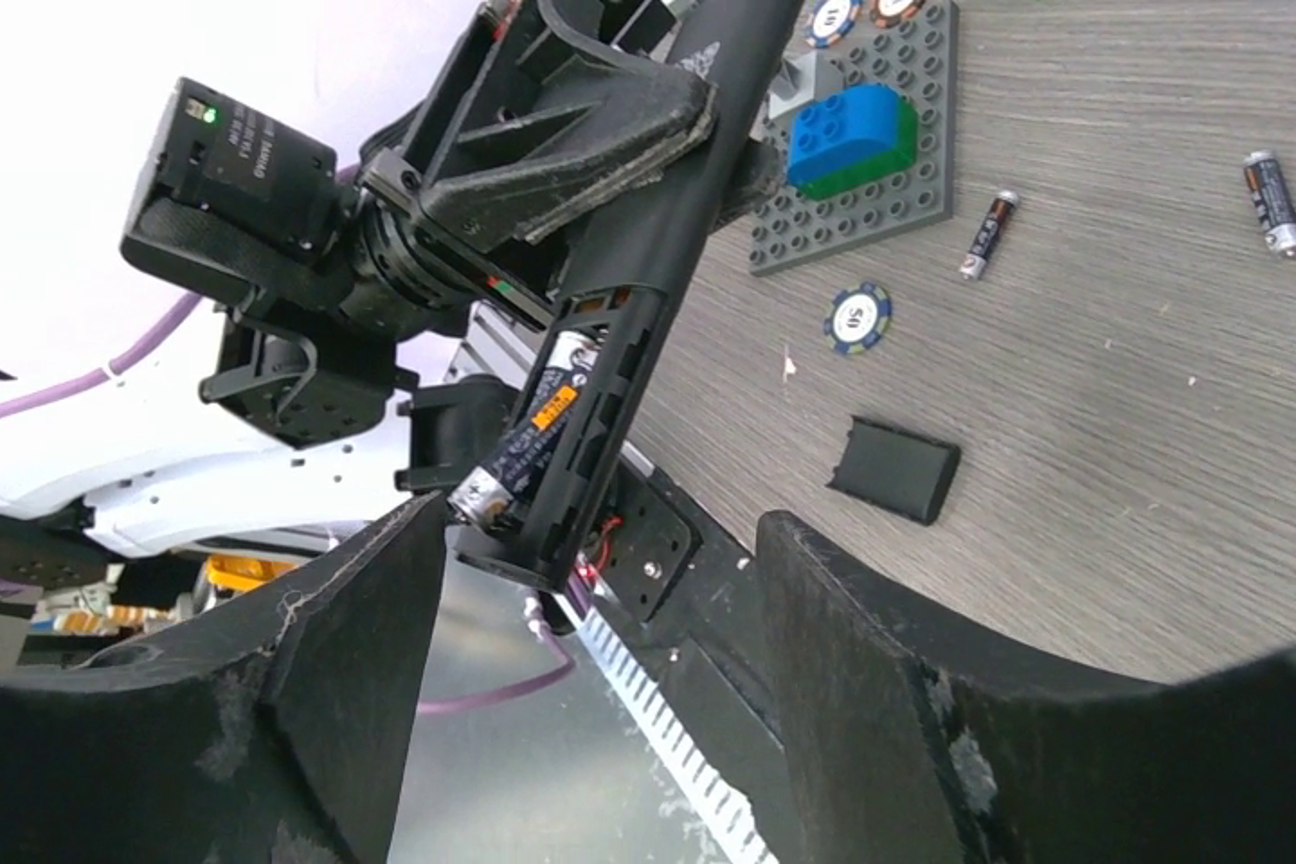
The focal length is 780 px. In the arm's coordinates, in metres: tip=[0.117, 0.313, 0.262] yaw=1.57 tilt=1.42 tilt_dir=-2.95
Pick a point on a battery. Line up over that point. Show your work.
Battery: pixel (1284, 229)
Where the gripper would land: (596, 522)
Offset right in the image ≈ 0.094 m
Offset up in the image ≈ 0.135 m
Image right, in the arm's axes = (cos(yaw), sin(yaw)) = (cos(1.57), sin(1.57)) = (0.001, 1.000)
Image up, in the arm's axes = (-sin(yaw), cos(yaw)) = (-1.000, 0.001)
Move = offset right × image right + offset up × image up = 0.094 × (0.001, 1.000) + 0.135 × (-1.000, 0.001) = (-0.135, 0.094) m
New position = tip + move = (0.117, 0.313) + (-0.135, 0.094) = (-0.018, 0.407) m
Distance to move = √((-0.135)² + 0.094²) = 0.165 m
Lined up before the move (within 0.02 m)? 0.165 ≥ 0.02, so no
